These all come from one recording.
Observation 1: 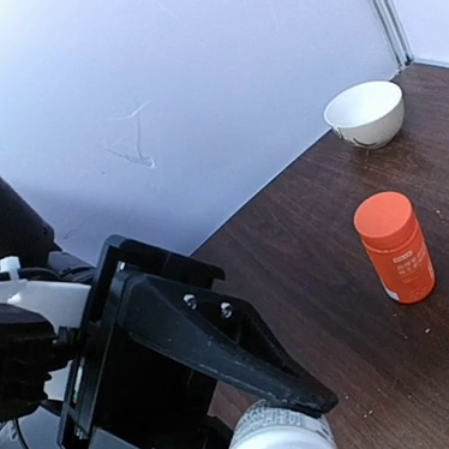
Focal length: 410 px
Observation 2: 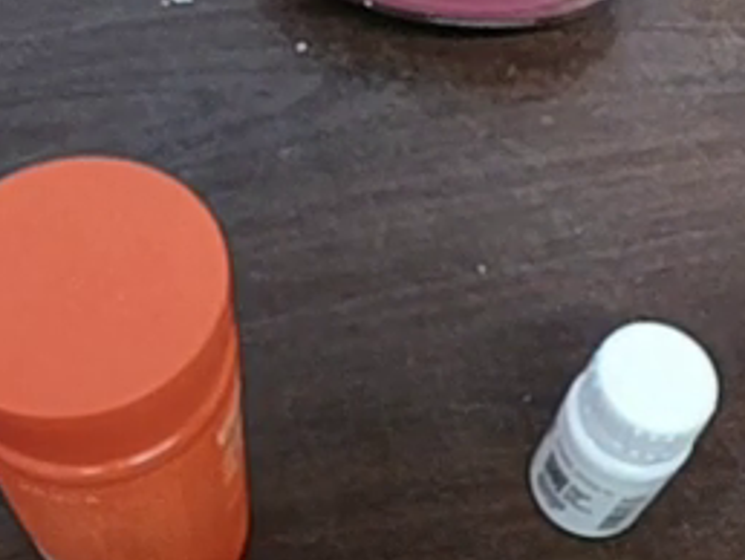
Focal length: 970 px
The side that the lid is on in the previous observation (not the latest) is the right.
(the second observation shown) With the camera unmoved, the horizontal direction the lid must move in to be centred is right.
